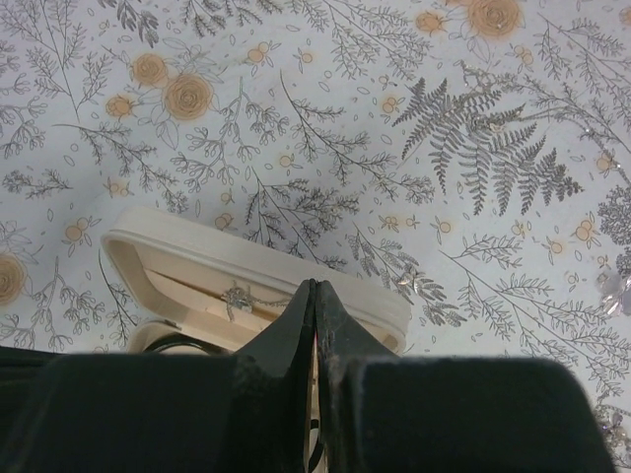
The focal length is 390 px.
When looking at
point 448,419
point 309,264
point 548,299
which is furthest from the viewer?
point 548,299

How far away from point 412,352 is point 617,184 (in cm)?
21.2

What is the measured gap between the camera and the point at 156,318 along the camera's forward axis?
266mm

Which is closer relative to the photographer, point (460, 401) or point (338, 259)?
point (460, 401)

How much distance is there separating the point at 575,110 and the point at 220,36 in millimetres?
297

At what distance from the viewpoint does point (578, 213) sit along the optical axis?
0.30 m

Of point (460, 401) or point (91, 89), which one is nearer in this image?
point (460, 401)

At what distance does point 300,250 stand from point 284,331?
0.663 feet

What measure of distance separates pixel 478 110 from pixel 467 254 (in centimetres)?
11.8

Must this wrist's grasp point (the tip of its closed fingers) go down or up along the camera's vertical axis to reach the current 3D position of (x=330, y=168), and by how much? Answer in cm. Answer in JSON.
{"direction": "up", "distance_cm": 7.5}

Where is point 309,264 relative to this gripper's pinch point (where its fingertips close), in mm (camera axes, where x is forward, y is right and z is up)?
(34, -4, 7)

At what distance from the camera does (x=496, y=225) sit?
0.980ft

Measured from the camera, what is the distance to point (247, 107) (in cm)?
30.9

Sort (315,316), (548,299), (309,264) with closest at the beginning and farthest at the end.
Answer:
(315,316)
(309,264)
(548,299)

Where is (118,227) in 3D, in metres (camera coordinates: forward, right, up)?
(0.180, -0.094, 0.007)

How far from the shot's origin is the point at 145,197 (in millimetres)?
300

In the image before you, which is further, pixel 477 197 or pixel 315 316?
pixel 477 197

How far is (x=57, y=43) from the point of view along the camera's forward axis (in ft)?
1.03

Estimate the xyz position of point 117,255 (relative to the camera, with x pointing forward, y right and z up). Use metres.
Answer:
(0.198, -0.104, -0.008)

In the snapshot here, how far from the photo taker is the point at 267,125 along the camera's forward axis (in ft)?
1.01

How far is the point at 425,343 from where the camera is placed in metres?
0.29

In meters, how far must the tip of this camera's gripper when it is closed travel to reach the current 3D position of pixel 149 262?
0.12

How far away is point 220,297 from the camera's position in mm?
235

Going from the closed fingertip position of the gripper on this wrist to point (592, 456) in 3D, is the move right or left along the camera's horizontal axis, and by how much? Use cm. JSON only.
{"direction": "right", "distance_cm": 2.2}

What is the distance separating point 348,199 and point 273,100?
0.332 ft

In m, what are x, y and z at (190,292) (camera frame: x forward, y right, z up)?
(0.238, -0.079, -0.032)

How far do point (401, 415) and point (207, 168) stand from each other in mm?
297
